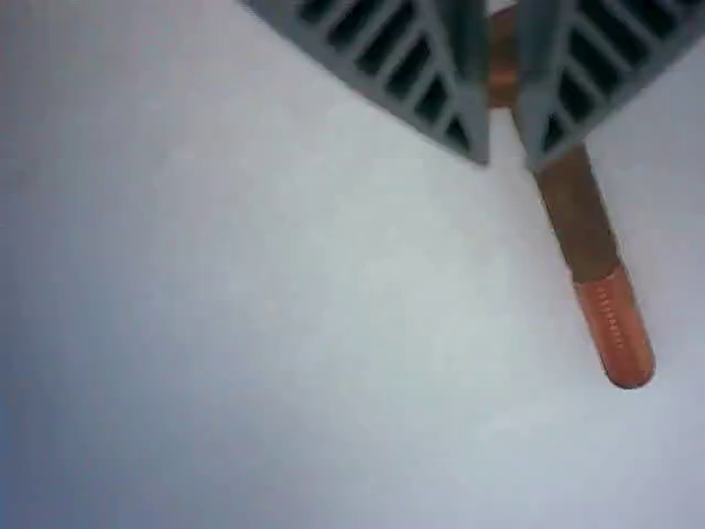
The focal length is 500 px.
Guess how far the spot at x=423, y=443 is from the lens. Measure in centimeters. Estimated at 16.3 centimeters.
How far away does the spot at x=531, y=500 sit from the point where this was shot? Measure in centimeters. Close to 15.4 centimeters.
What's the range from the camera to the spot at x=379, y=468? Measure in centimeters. Around 16.0 centimeters.
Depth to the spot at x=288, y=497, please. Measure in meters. The depth is 0.157 meters.
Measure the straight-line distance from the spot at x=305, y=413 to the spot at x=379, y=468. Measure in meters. Straight line: 0.030 meters.
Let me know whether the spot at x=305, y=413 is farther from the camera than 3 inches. Yep
